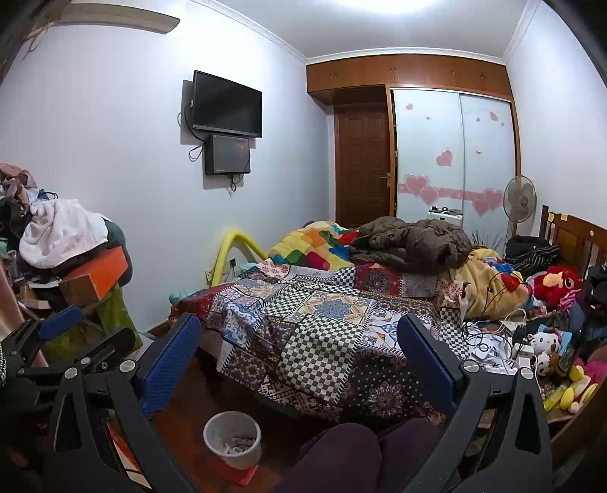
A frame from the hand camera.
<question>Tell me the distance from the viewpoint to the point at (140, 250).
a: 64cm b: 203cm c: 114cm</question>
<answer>c</answer>
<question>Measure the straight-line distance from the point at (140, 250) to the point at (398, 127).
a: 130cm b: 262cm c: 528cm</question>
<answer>b</answer>
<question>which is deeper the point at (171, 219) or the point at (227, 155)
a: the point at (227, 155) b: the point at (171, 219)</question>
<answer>a</answer>
